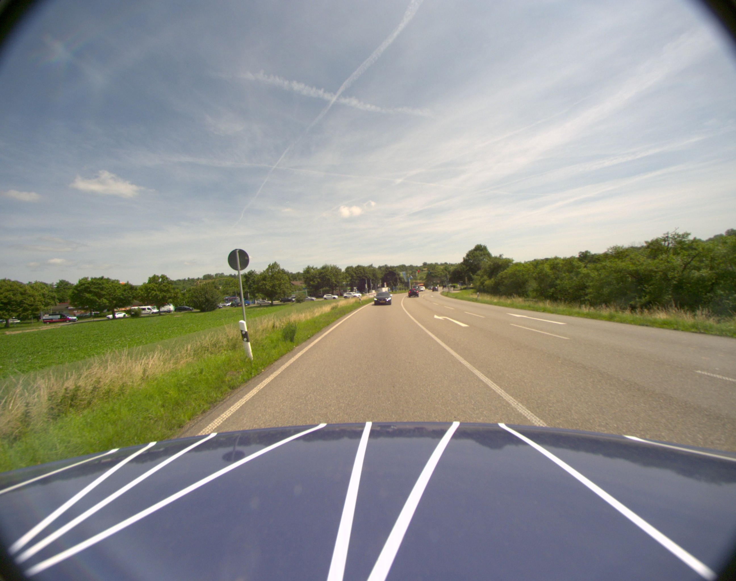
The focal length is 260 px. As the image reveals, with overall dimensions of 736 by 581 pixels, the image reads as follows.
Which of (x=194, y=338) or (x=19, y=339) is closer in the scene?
(x=194, y=338)

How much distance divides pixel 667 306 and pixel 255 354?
73.5 ft

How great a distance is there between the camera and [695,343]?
696 centimetres

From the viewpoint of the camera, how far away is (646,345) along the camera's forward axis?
268 inches

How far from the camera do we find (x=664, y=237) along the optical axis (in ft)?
55.7

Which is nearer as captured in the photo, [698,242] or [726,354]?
[726,354]

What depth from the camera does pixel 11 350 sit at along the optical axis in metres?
21.0

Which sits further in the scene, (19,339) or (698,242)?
(19,339)

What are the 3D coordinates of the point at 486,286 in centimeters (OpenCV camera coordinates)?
(2398, -142, 5273)

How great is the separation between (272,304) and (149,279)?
1030 inches

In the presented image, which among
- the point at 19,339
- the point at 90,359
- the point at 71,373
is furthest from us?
the point at 19,339

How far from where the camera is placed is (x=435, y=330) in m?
10.3

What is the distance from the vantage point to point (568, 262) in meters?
24.0

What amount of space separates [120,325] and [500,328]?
51657mm

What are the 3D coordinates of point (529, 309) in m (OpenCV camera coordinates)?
(10.58, 1.09, 17.04)

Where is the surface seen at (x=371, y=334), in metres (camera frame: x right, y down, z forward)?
(0.07, 1.54, 9.72)

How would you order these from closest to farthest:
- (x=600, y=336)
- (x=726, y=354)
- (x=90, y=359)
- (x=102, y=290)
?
1. (x=726, y=354)
2. (x=600, y=336)
3. (x=90, y=359)
4. (x=102, y=290)

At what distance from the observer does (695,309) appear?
14.2 metres

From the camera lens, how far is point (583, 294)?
2191cm

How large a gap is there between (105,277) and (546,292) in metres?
82.0

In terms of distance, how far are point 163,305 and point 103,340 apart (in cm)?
3976

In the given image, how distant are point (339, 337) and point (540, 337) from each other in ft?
21.6

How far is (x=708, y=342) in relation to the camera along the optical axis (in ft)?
22.7
